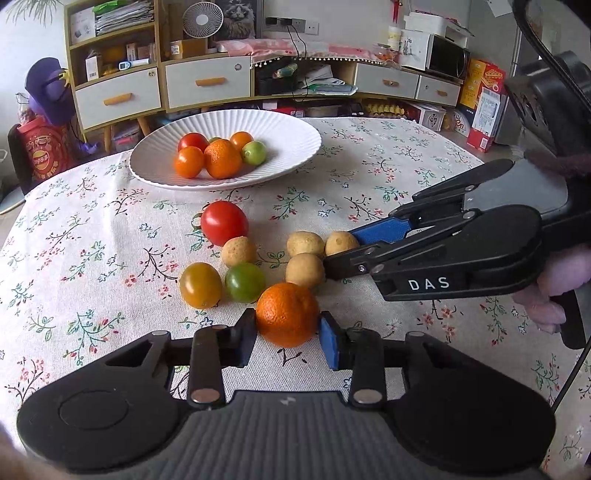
Is the spot at pixel (310, 199) further back in the scene than the spot at pixel (96, 299)? yes
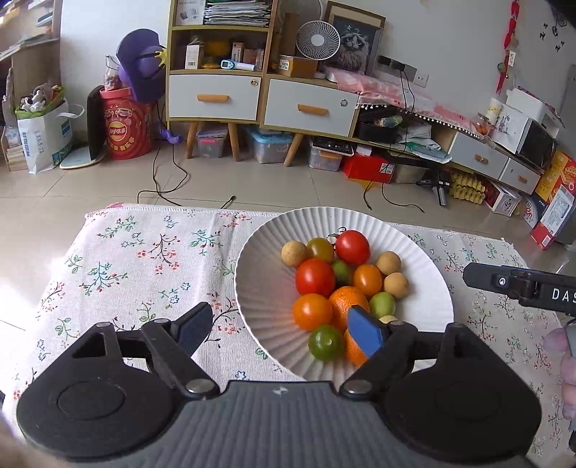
Is the spot at pixel (386, 147) further back in the scene than the spot at pixel (441, 266)? yes
